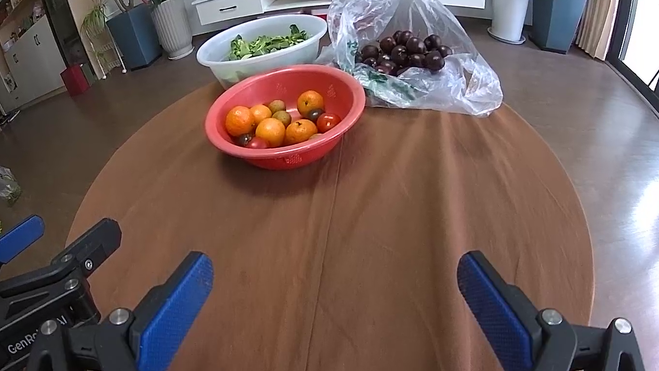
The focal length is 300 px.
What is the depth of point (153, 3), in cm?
168.6
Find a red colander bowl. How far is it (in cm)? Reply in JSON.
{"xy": [342, 93], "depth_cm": 38.0}
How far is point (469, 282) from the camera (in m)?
0.096
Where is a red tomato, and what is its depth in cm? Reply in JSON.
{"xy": [326, 119], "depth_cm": 35.6}
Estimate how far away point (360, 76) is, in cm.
38.4
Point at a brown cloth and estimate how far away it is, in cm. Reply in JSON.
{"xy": [334, 341], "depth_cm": 20.3}
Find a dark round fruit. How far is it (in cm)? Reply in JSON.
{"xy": [370, 51], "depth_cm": 46.8}
